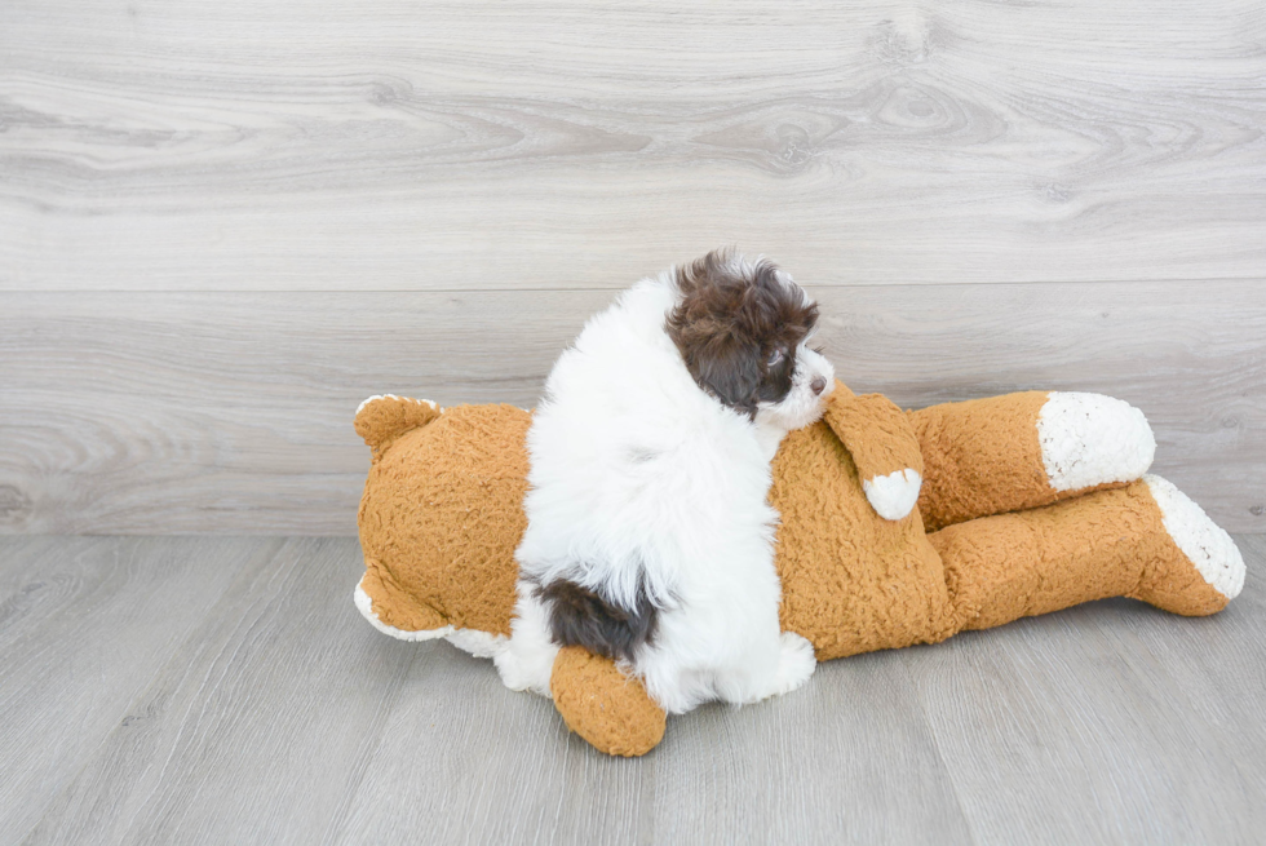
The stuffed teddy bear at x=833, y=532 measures 18 cm across.
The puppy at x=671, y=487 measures 15 cm across.
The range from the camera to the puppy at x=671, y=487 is 68 cm.
